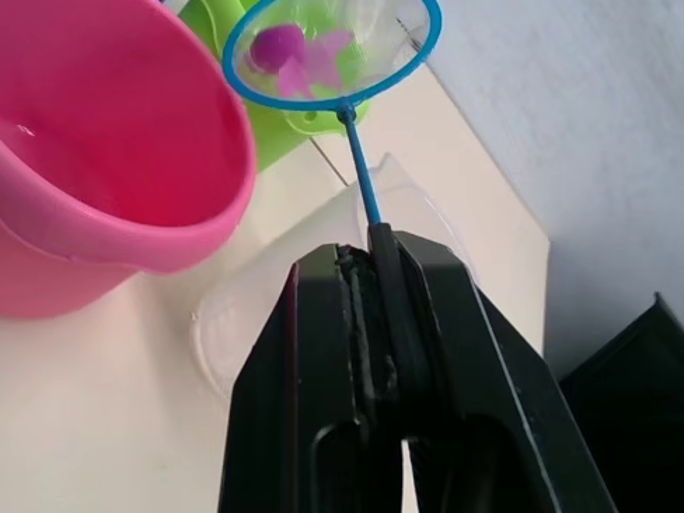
Q1. What's the distance from my viewpoint to point (x=666, y=251) in centimetres? A rough figure will do.
A1. 78 cm.

Q2. What's the distance from my viewpoint to point (x=156, y=435) in centimetres? A rough figure will do.
A2. 22 cm.

Q3. What's the distance from my viewpoint to point (x=578, y=103) in centimetres? A rough figure will do.
A3. 74 cm.

Q4. What's the distance from my viewpoint to point (x=222, y=381) in centimetres? A rough figure will do.
A4. 25 cm.

Q5. What's the distance from my viewpoint to point (x=265, y=335) in centimetres? A rough figure will do.
A5. 7 cm.

Q6. What's the distance from my viewpoint to point (x=499, y=20) in centimetres? A rough figure will do.
A6. 73 cm.

Q7. how far point (x=222, y=381) from point (x=156, y=435)
Use centimetres. A rough figure will do.
A7. 4 cm.

Q8. At what distance from the camera does point (x=117, y=6) appear in centimetres? A rough figure will do.
A8. 20 cm.

